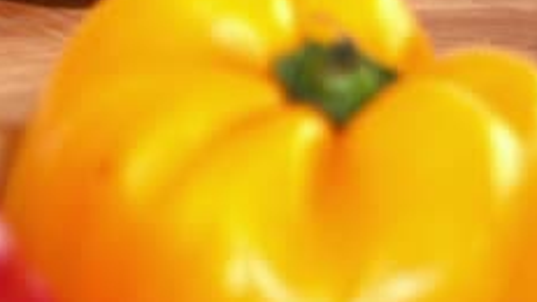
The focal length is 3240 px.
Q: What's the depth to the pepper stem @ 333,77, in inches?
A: 20.8 inches.
